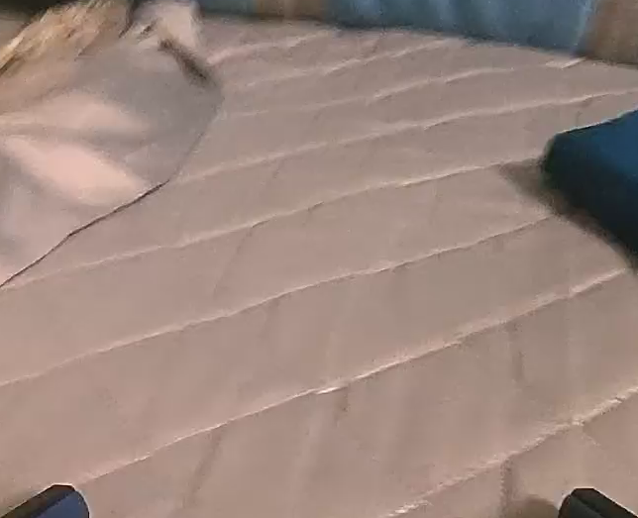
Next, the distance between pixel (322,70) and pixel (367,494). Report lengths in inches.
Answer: approx. 10.9 in
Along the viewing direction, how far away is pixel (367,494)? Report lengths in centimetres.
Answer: approx. 16.0 cm
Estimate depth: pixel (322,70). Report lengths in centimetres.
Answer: approx. 38.9 cm
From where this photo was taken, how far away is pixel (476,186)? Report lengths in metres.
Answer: approx. 0.287 m
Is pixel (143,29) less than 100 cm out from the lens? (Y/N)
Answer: Y
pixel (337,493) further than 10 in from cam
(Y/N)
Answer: N
